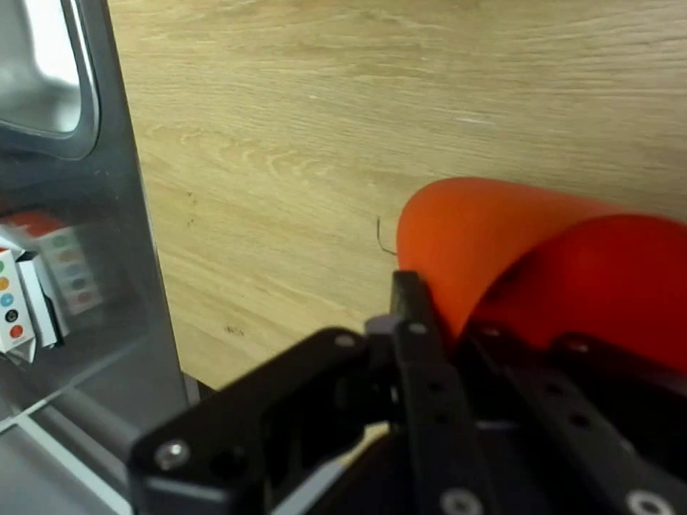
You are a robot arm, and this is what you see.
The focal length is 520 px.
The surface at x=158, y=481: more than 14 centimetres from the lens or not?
No.
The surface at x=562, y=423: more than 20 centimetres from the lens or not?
No.
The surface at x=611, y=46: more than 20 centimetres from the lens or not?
Yes.
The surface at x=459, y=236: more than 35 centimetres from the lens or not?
No.
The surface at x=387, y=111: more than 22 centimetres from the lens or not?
Yes.
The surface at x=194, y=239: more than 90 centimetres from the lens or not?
No.
